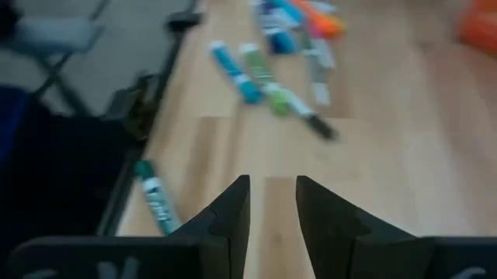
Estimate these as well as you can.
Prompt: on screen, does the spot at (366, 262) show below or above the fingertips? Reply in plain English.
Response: In the camera image, the spot at (366, 262) is below the fingertips.

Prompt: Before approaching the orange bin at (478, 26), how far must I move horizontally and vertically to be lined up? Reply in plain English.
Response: 25.2 cm right and 7.7 cm up to line up with the orange bin.

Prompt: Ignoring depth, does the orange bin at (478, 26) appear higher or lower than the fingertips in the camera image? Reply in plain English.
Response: In the camera image, the orange bin at (478, 26) appears higher than the fingertips.

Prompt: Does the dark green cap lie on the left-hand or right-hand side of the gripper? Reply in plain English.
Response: Pretty sure it's left.

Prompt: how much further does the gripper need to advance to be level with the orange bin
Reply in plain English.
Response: Still 21.9 cm.

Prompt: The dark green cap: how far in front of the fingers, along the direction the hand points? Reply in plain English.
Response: 13.8 cm or so.

